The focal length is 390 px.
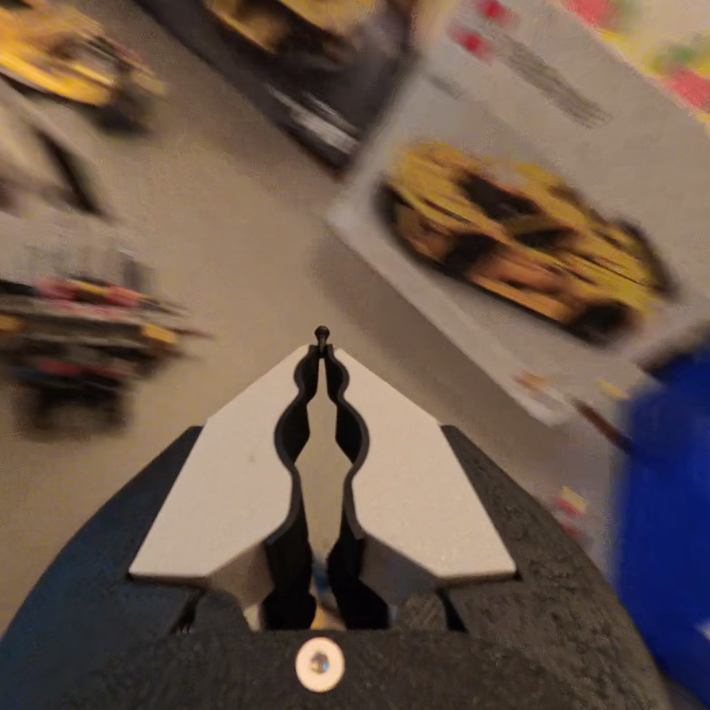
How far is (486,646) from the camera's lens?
4.9 cm

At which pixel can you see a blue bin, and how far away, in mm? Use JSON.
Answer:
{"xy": [692, 507], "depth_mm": 276}

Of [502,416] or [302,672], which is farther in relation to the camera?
[502,416]

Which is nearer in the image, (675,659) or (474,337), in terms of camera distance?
(675,659)

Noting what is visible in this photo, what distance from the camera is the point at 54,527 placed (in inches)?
5.91

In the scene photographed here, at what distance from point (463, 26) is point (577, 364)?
0.804ft

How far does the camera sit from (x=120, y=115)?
0.323 meters

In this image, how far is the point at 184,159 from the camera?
1.088ft

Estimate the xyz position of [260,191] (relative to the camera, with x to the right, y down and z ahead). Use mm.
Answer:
(-84, -140, 355)

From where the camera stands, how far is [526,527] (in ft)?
0.233

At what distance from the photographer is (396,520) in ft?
0.232

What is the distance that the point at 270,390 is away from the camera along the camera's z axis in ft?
0.351

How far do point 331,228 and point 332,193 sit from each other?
5.8cm

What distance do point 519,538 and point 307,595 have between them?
147 millimetres

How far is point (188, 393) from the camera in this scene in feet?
0.702

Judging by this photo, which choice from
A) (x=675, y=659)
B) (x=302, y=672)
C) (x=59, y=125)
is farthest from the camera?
(x=59, y=125)

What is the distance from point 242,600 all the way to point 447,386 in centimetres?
27.6

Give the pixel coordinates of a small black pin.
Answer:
(321, 335)

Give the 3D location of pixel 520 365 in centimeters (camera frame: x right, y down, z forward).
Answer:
(13.9, 1.1, 34.6)
